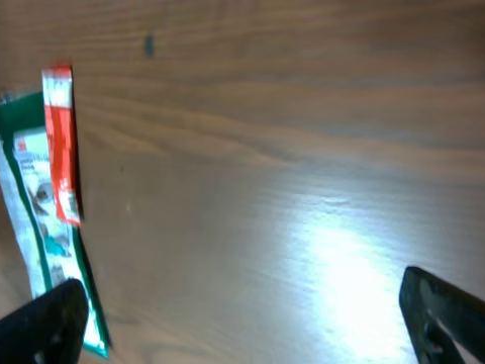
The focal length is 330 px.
### What's the fingertip-to-target distance if the target is the red packet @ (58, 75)?
28.1 centimeters.

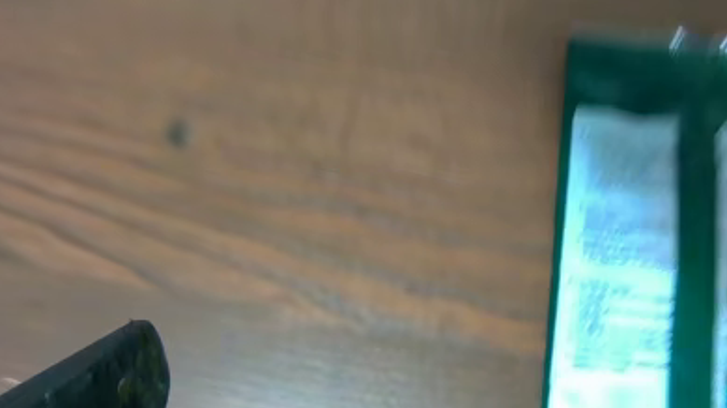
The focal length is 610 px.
### What's the fingertip-to-target distance if the target is the green tea packet @ (711, 195)?
21.7 centimeters.

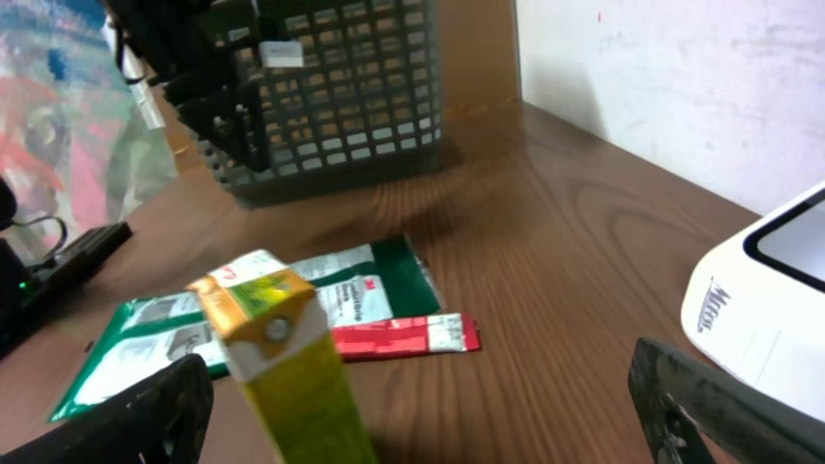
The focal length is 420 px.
### What's the fingertip-to-target distance if the target is the small yellow-green carton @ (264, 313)?
7.4 centimeters.

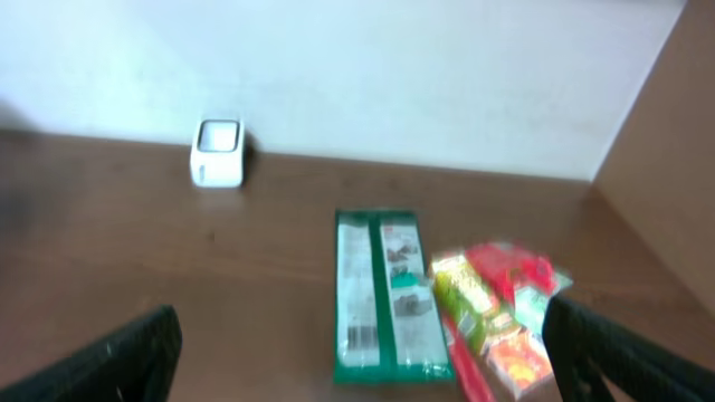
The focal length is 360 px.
### What's the fingertip-to-target distance if the target is the packet @ (391, 347)?
36.4 centimeters.

